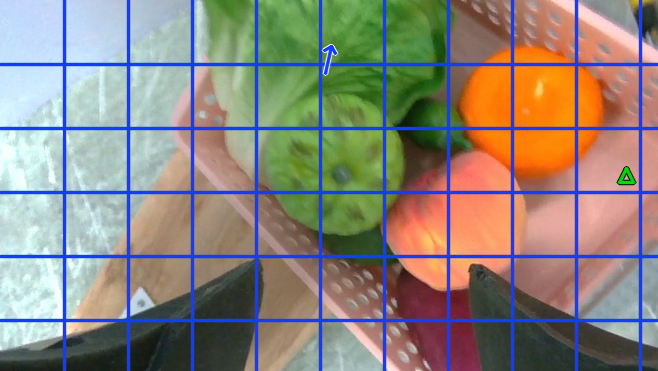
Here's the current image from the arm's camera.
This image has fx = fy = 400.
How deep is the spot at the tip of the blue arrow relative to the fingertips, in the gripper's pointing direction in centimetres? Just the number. 12.9
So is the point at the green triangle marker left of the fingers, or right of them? right
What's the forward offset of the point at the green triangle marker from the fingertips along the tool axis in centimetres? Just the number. 10.4
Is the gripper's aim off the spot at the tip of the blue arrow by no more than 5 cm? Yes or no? Yes.
